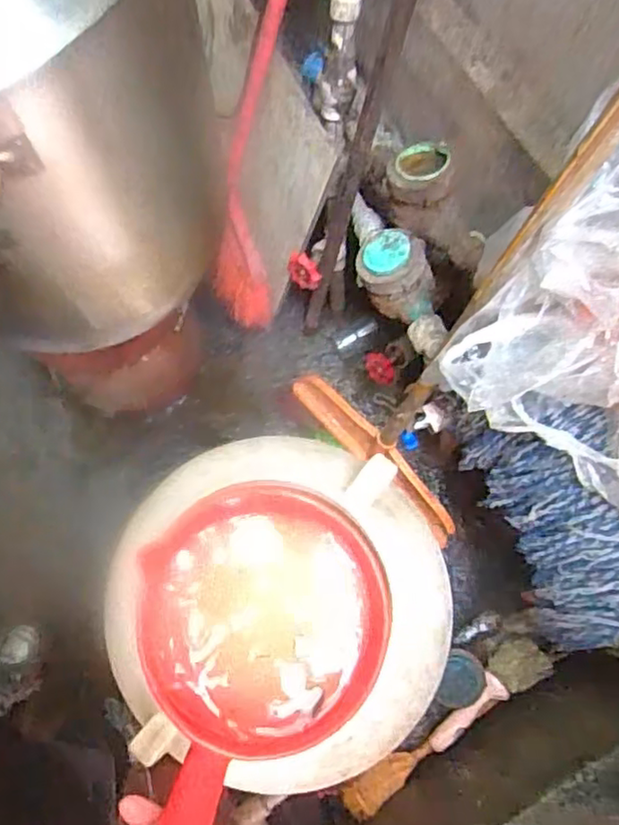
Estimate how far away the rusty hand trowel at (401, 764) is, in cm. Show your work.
Edge pixels: (346, 811), (504, 685)
Real size ≈ 27.4 cm
Size in pixels = √((504 − 346)² + (811 − 685)²) = 202 px
Focal length ≈ 650 px
Depth = focal length × real size ÷ size in pixels = 650 × 27.4 ÷ 202 = 88.2 cm
